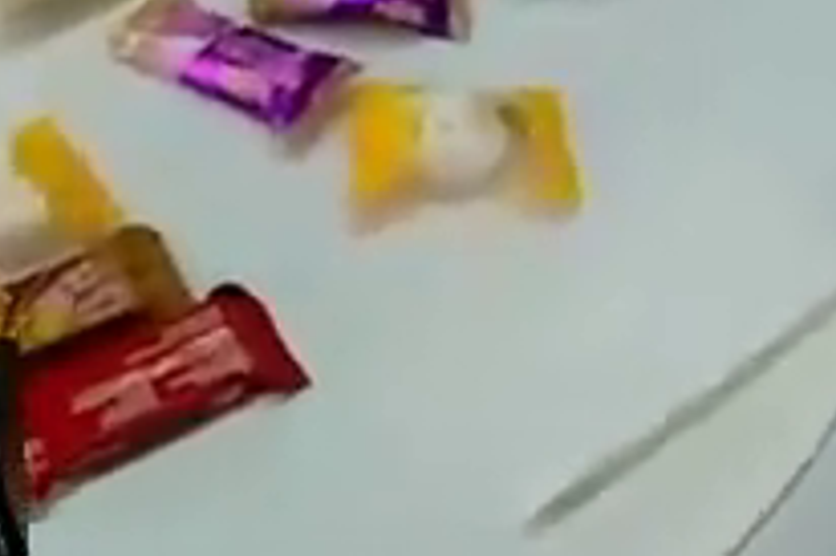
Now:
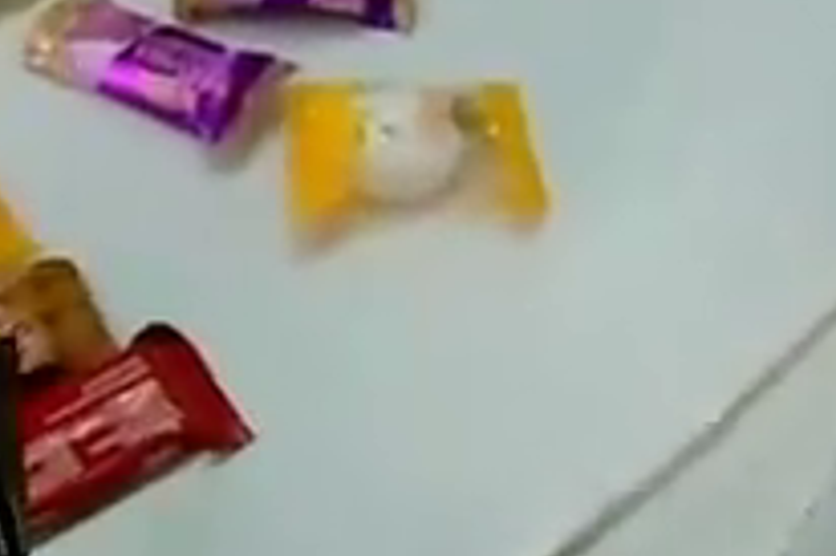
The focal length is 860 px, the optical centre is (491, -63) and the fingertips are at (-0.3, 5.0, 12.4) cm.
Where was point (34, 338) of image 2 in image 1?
[118, 290]
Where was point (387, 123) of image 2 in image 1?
[441, 120]
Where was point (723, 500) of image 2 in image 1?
[720, 457]
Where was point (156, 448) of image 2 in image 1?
[225, 387]
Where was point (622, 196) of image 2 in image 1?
[649, 193]
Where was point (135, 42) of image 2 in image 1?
[216, 40]
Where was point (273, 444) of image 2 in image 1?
[325, 390]
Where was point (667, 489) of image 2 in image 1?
[668, 446]
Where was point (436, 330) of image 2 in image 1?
[475, 300]
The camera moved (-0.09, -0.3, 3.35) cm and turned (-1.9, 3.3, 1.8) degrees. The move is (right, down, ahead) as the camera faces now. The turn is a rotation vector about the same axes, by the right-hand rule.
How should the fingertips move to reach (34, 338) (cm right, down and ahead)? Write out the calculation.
Match in image 1: (118, 290)
Lens distortion: too large to triangulate
Estimated depth ≈ 16.7 cm
Right of the camera ≈ -10.8 cm
Down from the camera ≈ 9.5 cm
Offset = (right, down, depth) - fingertips = (-10.8, 9.5, 16.7) - (-0.3, 5.0, 12.4) = (-10.5, 4.5, 4.3) cm
Between the fingers? no
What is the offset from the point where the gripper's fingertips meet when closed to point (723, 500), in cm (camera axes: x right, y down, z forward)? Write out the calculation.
Match in image 1: (720, 457)
Lens distortion: too large to triangulate
Estimated depth ≈ 16.8 cm
Right of the camera ≈ 5.6 cm
Down from the camera ≈ 13.4 cm
Offset = (right, down, depth) - fingertips = (5.6, 13.4, 16.8) - (-0.3, 5.0, 12.4) = (5.9, 8.4, 4.4) cm
Between the fingers? no
